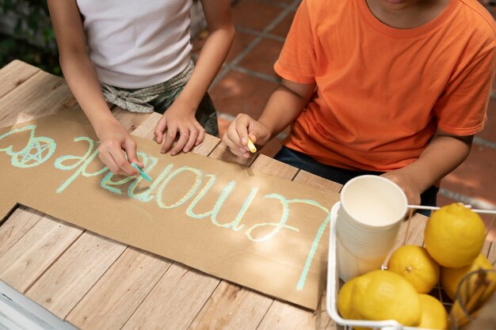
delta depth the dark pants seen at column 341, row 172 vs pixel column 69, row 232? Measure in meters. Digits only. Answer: 0.225
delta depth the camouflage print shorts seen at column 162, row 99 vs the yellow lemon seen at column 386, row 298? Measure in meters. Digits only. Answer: 0.516
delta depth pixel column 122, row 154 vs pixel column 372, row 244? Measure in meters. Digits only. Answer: 0.238
